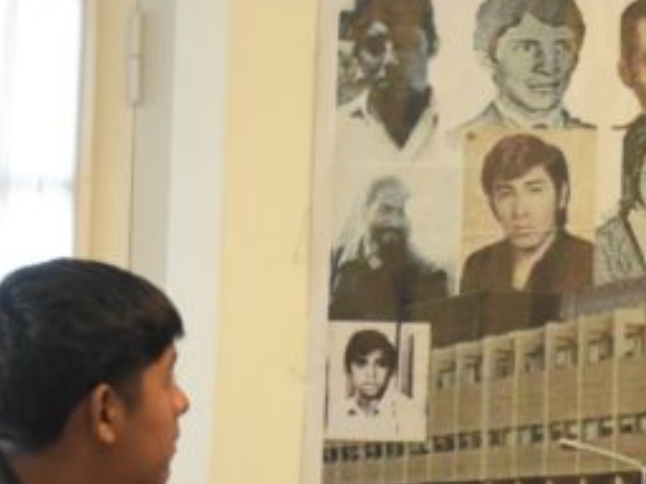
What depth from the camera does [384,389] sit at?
4.05 meters

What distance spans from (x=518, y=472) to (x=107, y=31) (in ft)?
4.51

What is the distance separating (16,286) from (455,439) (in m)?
1.77

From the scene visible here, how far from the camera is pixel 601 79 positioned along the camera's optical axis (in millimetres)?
4020

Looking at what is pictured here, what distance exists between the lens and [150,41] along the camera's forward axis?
14.6 ft

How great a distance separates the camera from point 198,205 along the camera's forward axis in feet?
13.7

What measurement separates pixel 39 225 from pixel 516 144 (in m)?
1.12

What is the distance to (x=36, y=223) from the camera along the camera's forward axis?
447cm

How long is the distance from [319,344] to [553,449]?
53cm

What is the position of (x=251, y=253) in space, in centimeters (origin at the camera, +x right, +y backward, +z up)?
(-15, -412, -2)

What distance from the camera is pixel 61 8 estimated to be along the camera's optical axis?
4.51 m

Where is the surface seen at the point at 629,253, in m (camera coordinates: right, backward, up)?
(0.62, -3.98, -0.02)

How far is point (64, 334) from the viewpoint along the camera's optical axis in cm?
236

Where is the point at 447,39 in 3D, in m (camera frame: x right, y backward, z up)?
(0.26, -4.09, 0.42)

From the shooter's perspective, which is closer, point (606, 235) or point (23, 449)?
point (23, 449)

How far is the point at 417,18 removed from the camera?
4.10 metres

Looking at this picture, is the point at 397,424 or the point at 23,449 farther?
the point at 397,424

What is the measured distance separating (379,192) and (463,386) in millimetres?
436

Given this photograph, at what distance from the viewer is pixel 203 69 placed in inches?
165

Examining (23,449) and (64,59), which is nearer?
(23,449)

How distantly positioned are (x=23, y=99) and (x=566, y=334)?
136 centimetres
